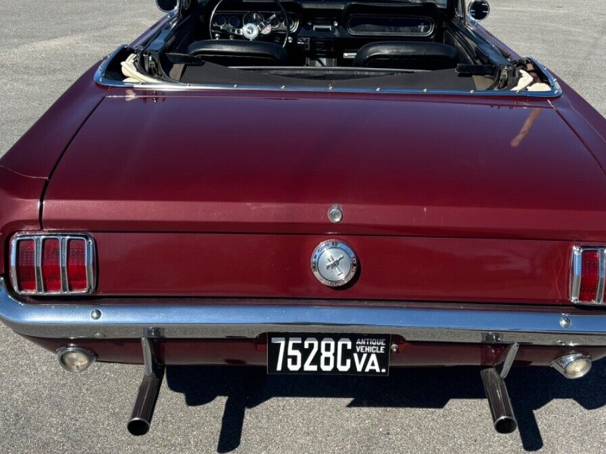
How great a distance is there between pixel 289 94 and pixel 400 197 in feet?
2.75

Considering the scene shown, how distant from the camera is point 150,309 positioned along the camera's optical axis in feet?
6.90

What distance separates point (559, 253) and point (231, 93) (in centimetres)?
128

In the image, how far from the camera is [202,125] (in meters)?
2.45

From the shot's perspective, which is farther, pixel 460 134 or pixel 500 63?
pixel 500 63

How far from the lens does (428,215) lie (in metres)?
2.04

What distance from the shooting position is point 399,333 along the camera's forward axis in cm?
209

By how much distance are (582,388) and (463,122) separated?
44.2 inches

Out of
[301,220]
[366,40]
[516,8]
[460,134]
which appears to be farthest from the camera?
[516,8]

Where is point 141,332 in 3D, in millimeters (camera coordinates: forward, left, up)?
(2106, 429, -280)

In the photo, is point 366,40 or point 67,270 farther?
point 366,40

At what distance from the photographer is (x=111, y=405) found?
8.95ft

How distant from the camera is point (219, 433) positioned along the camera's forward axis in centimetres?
260

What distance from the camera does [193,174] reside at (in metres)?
2.15

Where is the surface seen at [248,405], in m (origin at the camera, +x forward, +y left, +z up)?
(2.75, 0.19, -0.62)

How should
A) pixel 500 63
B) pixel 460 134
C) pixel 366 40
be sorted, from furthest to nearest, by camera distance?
1. pixel 366 40
2. pixel 500 63
3. pixel 460 134

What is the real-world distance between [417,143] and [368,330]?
2.03ft

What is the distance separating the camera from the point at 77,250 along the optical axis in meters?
2.08

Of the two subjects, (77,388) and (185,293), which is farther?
(77,388)

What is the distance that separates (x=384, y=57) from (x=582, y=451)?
1664 millimetres

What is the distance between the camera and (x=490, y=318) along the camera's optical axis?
2092 mm

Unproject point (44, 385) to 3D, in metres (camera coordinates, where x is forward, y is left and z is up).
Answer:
(2.84, 0.92, -0.56)

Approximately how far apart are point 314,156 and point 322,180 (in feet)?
0.46
